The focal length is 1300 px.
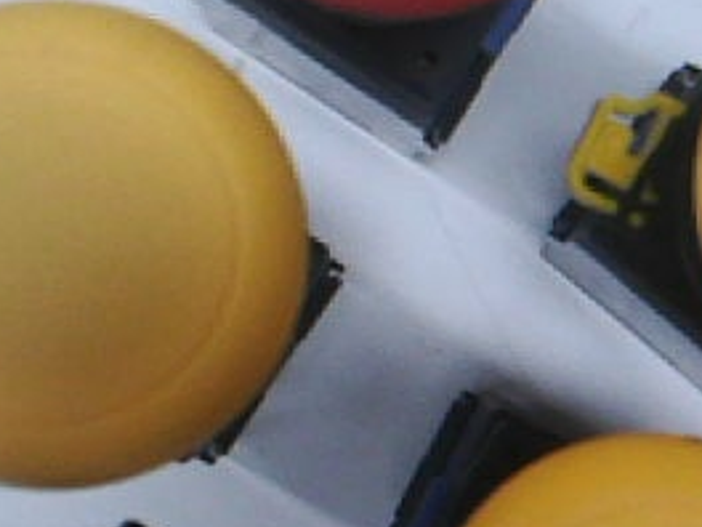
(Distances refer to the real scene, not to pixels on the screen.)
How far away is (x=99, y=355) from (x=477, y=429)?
2.26 inches

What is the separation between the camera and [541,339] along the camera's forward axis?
18.0cm

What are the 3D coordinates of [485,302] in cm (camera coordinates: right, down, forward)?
(1.9, 0.5, 18.0)

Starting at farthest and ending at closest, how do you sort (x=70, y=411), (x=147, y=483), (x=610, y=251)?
(x=147, y=483) > (x=610, y=251) > (x=70, y=411)

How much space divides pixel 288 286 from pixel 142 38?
2.2 centimetres

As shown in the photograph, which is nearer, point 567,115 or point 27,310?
point 27,310

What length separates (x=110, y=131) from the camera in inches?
4.11

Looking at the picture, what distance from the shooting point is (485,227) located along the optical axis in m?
0.18

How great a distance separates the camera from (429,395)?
0.18 metres

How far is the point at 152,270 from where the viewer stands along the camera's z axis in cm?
10.3

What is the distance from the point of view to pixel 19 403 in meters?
0.10

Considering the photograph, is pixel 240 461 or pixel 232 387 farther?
pixel 240 461

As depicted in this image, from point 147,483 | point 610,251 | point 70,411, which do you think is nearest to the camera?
point 70,411

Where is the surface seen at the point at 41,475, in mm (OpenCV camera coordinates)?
(-24, 16, 105)

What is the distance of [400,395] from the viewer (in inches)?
7.06

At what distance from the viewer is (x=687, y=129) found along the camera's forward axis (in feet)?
0.47

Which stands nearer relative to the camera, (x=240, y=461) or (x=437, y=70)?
(x=437, y=70)

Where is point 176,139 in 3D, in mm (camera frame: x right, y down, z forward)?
(-13, -10, 104)

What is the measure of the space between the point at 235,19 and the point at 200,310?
70 millimetres

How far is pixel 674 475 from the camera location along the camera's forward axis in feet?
0.34

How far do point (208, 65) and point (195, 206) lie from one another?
0.01 meters

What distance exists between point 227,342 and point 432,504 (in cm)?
5.3
